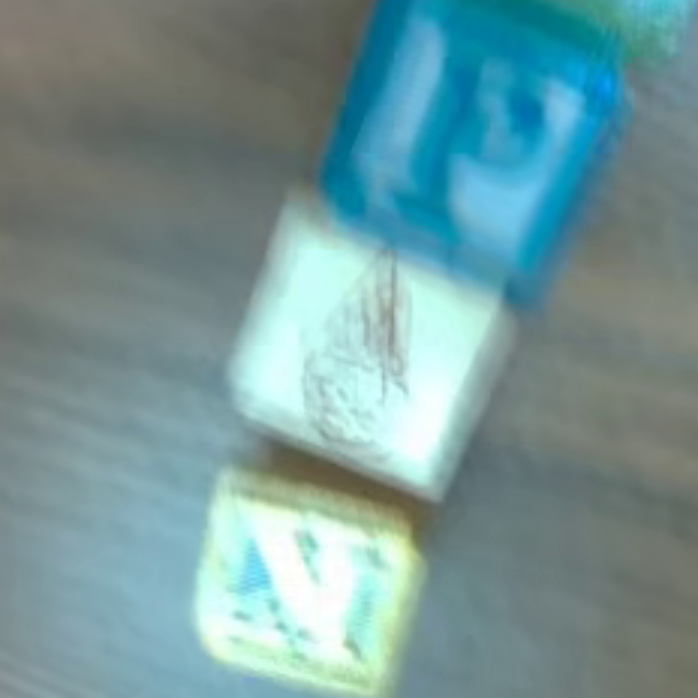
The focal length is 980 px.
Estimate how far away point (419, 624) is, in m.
0.181
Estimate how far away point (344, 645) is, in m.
0.150
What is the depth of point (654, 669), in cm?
17.9
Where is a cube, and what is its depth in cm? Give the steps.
Pixel: (485, 91)
Edges: (354, 78), (589, 180)
Span in the image = sqrt((589 - 354)**2 + (180 - 78)**2) = 256 px
Actual span ~ 3.0 cm
Depth = focal length * actual span / span in the image = 980 * 3.0 / 256 = 11.5 cm
